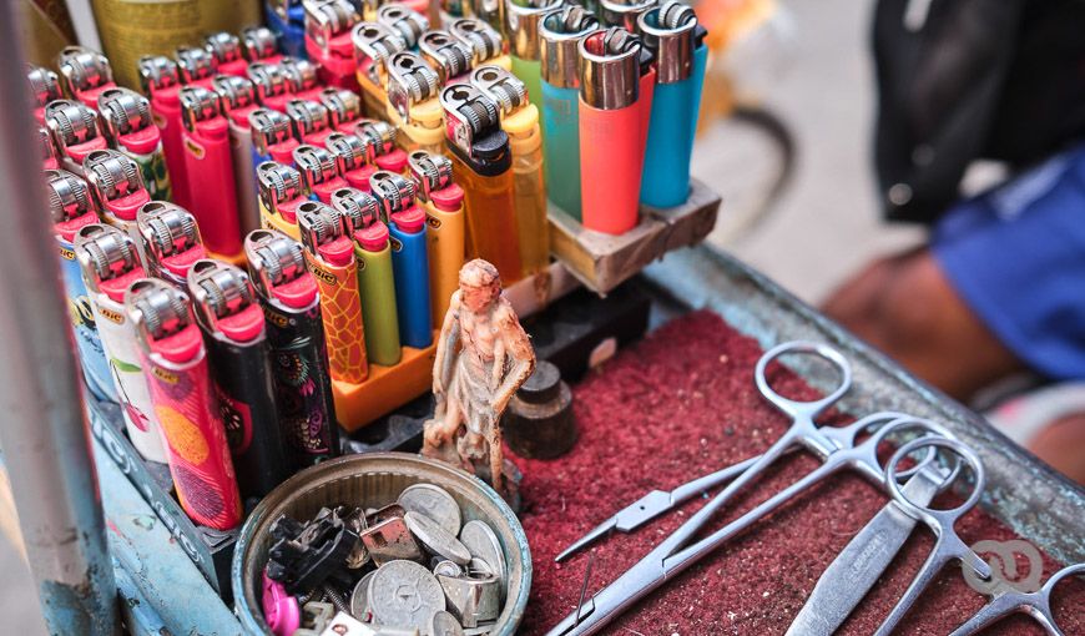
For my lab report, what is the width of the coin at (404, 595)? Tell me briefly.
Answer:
My estimate is 23mm.
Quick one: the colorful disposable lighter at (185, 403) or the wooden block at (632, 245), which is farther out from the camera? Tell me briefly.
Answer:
The wooden block is deeper.
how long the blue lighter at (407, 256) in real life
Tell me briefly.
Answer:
around 59mm
